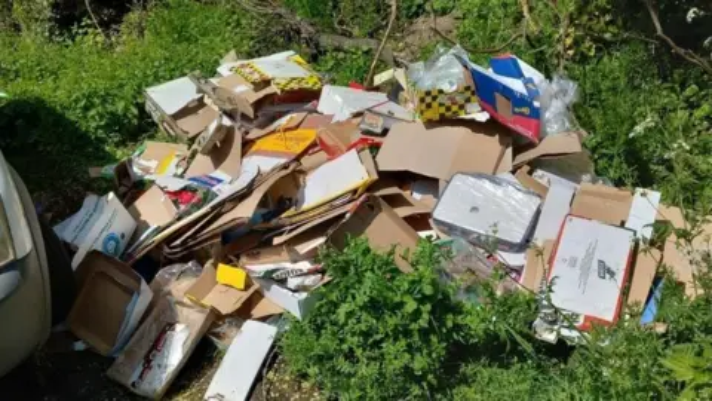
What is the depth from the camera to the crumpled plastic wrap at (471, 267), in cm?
389.2
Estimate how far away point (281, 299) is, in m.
3.846
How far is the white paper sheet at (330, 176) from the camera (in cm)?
419.9
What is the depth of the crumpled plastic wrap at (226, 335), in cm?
394.7
